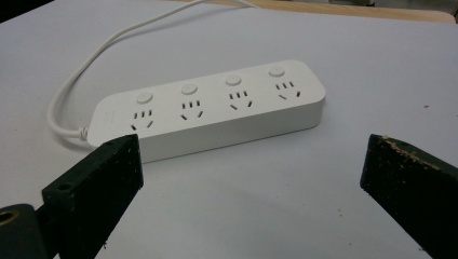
the power strip tip-to-tip length:
19.7 centimetres
sensor-to-power strip distance:
19.3 centimetres
